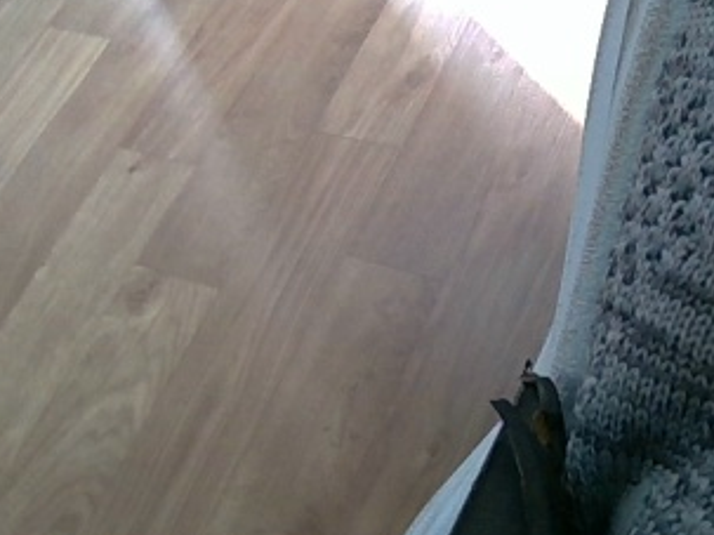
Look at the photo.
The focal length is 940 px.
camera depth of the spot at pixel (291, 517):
76.0 cm.
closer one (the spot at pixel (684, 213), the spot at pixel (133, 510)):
The spot at pixel (684, 213).
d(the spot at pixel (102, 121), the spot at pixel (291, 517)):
53.2 cm.
